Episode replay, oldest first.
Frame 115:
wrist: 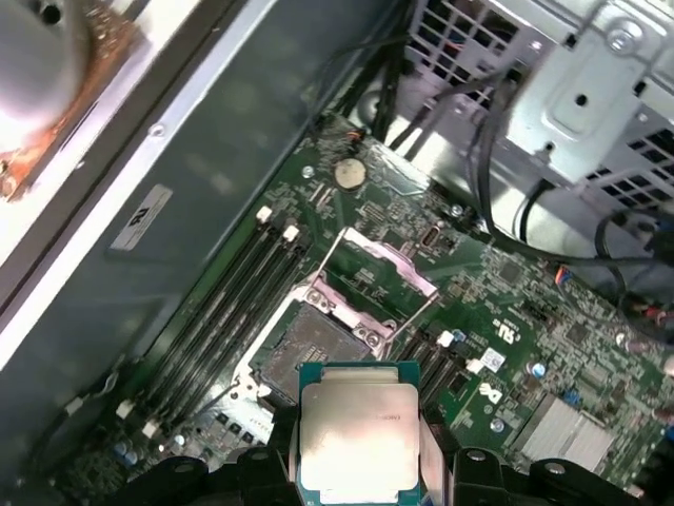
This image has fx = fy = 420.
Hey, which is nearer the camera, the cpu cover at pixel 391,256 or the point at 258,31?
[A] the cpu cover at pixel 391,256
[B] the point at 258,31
B

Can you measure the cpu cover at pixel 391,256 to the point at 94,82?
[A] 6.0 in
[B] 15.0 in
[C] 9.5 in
C

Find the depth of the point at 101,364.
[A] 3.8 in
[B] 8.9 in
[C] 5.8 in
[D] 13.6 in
B

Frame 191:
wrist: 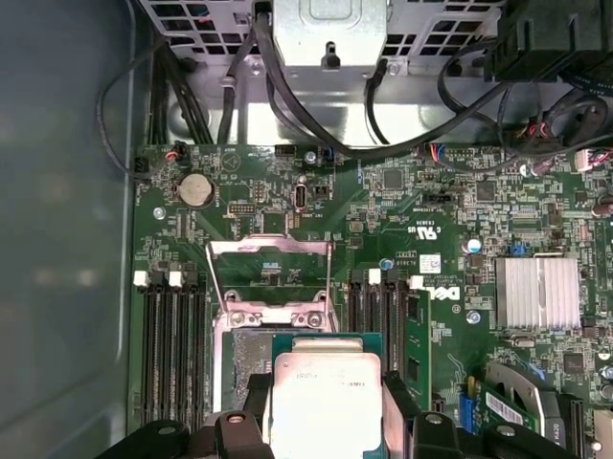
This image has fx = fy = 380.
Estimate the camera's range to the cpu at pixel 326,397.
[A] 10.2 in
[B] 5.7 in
B

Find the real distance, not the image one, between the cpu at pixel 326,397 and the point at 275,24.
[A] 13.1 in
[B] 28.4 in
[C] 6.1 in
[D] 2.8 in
C

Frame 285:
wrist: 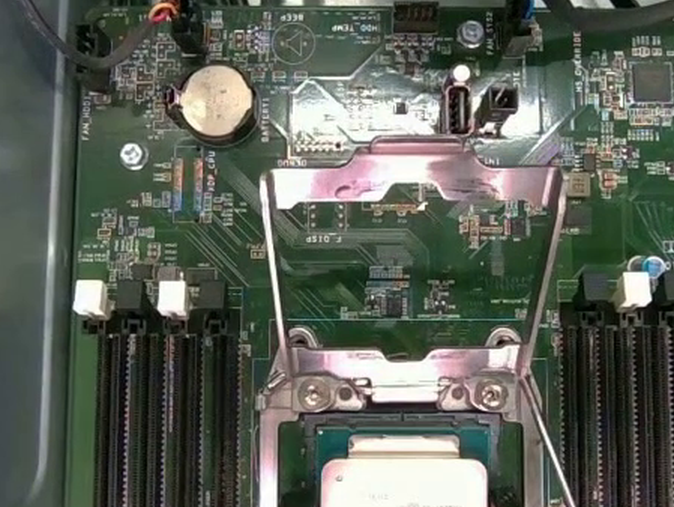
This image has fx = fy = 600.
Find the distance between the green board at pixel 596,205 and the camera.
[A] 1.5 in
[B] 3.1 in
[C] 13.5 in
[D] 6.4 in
D

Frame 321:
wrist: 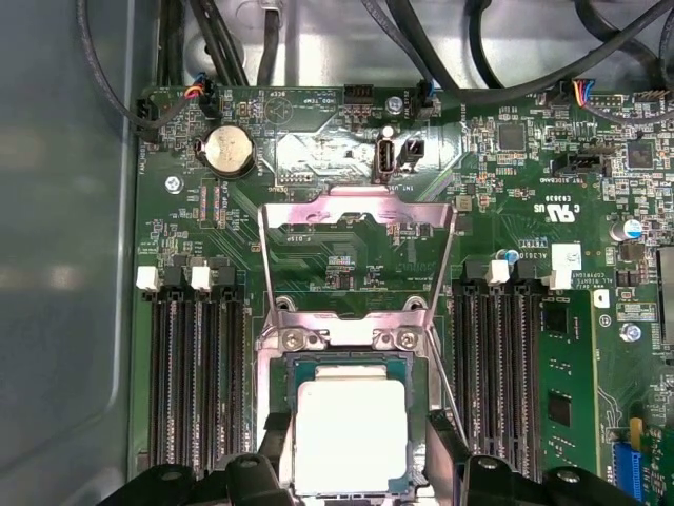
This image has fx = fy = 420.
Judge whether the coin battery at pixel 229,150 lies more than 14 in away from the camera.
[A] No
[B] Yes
A

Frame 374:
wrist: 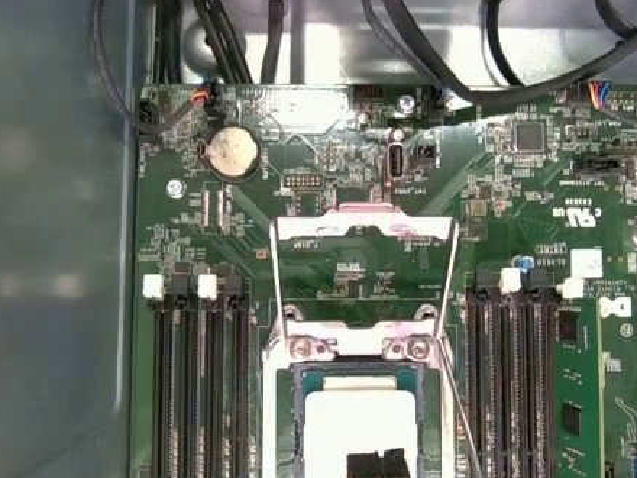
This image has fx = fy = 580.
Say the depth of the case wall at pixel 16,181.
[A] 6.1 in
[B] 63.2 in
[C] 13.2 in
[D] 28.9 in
A

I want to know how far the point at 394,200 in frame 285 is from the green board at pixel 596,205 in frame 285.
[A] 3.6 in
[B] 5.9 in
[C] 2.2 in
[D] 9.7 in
C

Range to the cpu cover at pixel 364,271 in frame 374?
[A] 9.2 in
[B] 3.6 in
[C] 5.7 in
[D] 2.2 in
A

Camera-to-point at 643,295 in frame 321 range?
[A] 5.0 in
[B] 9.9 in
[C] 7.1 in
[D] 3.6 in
C

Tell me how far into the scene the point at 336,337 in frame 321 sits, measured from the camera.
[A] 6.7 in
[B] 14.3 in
A

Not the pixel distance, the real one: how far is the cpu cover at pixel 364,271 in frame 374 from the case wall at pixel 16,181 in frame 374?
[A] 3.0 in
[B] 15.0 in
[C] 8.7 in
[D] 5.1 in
D

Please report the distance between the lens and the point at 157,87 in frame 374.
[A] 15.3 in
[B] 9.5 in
B

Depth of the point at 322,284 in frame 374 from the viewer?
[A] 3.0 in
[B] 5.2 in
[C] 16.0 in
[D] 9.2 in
D

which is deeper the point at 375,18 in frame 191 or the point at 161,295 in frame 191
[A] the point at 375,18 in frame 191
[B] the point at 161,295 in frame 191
B

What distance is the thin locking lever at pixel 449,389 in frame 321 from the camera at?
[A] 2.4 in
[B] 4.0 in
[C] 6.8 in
C

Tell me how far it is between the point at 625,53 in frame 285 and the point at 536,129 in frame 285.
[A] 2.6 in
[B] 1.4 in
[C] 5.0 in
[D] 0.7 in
B

